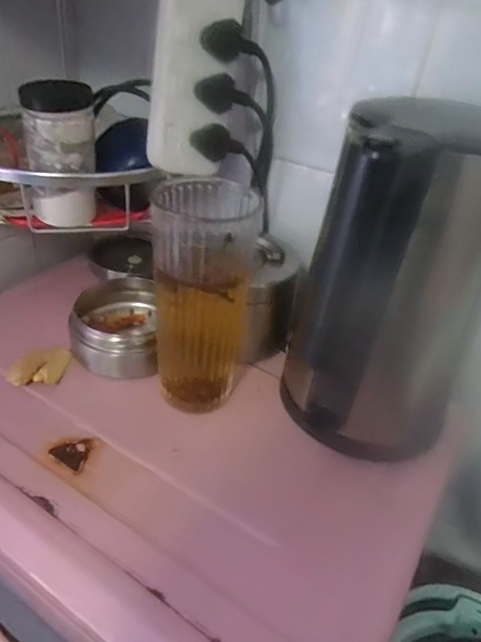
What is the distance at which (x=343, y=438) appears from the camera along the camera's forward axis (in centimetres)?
40.6

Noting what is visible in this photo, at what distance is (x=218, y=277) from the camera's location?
0.362m

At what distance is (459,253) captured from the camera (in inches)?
13.84

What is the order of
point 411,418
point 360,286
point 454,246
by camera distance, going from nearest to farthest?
point 360,286
point 454,246
point 411,418

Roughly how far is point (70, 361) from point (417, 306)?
0.324 meters

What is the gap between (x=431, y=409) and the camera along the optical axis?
41.3cm

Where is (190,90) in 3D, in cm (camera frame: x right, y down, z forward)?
(-4.5, -20.7, 44.8)

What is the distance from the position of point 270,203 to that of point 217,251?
0.232 m

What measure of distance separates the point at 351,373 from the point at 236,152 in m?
0.247

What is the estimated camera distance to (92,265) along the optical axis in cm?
61.2

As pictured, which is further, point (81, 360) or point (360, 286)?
point (81, 360)

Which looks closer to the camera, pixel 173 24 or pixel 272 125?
pixel 173 24

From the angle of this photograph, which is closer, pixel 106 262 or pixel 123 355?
pixel 123 355

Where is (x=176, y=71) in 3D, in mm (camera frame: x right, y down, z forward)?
(-57, -218, 436)

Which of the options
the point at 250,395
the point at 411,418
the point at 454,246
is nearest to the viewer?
the point at 454,246

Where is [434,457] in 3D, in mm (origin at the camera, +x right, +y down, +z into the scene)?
(169, 119, 433)

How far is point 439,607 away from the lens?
0.496m

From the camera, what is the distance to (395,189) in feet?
0.923

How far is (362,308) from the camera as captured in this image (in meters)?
0.332

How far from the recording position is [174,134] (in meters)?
0.461

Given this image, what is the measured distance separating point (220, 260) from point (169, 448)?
168 mm

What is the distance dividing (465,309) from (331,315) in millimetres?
123

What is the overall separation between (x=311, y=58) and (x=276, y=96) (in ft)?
0.151
